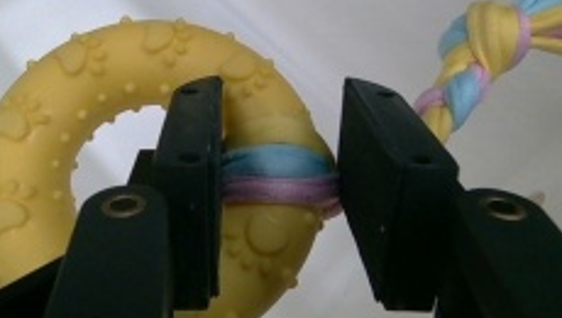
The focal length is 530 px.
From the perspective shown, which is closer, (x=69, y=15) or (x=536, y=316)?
(x=536, y=316)

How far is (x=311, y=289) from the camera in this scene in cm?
26.0

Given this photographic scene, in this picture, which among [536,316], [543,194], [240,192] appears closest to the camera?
[536,316]

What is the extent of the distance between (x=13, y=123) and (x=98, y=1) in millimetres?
210

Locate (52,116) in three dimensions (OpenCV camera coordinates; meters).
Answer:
(-0.044, -0.008, 0.100)

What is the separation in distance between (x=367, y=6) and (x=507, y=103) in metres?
0.071

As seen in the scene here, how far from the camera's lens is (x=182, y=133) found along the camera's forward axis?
0.266 ft

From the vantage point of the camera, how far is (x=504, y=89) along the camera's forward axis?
216 mm

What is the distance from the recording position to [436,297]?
0.273 feet

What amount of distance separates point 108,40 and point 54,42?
0.187m

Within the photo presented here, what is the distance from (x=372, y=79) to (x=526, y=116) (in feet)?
0.251

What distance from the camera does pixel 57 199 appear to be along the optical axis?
0.097 m

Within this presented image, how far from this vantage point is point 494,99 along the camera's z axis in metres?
0.222

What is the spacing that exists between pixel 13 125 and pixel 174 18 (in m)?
0.206

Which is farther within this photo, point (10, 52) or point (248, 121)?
point (10, 52)

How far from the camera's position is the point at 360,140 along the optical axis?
0.297 feet

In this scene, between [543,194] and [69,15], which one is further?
[69,15]

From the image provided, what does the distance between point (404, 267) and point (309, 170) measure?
25 millimetres

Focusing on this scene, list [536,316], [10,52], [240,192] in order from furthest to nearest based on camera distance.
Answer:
[10,52] → [240,192] → [536,316]

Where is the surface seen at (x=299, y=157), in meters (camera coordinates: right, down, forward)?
(0.003, 0.000, 0.098)

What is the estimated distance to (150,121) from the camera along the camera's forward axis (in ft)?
0.868

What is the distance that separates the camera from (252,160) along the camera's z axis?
0.318 feet

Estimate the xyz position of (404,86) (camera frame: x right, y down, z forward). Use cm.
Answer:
(5.8, -3.4, 25.4)
